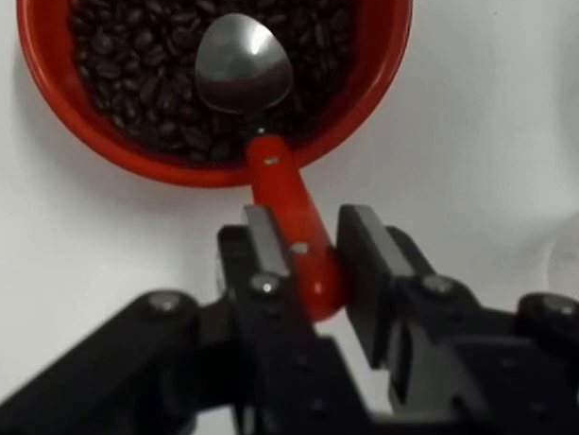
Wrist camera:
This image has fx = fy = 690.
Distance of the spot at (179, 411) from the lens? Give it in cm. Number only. 12.2
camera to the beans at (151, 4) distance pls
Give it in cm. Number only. 29.1
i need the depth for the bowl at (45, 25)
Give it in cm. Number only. 27.2
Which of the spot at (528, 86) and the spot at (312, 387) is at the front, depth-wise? spot at (312, 387)
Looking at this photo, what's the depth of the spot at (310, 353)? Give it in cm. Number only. 10.5
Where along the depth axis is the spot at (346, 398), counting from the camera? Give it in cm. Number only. 9.7
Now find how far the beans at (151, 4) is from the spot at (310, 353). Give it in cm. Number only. 22.6
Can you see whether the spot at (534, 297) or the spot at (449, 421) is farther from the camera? spot at (534, 297)
